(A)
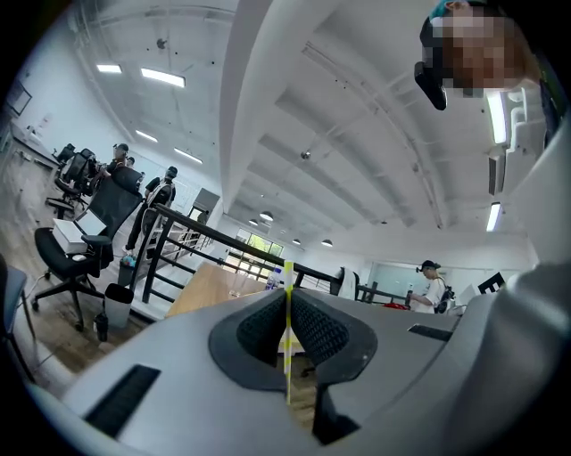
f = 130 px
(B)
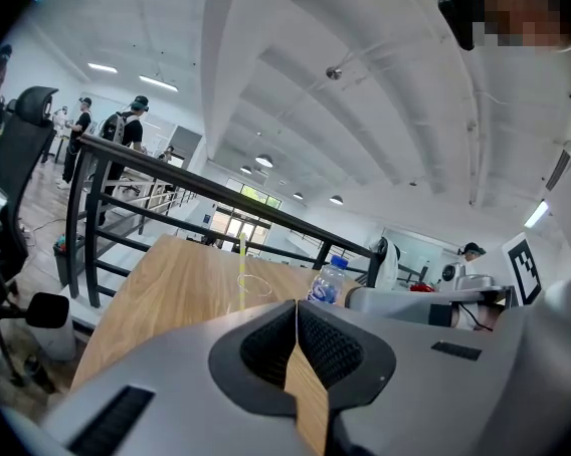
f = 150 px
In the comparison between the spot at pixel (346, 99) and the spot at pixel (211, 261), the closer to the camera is the spot at pixel (211, 261).
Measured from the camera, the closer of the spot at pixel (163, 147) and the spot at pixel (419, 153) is the spot at pixel (419, 153).
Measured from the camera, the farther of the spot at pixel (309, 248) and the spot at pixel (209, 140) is the spot at pixel (309, 248).
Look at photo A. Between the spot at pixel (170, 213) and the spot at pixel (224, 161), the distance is 1.63 m.
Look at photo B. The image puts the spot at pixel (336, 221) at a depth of 7.71 m.
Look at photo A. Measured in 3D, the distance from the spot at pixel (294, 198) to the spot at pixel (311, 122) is 3.84 m.
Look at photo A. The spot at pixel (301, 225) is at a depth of 8.92 m.
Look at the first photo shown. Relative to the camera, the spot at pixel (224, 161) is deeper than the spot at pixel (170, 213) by 1.21 m.
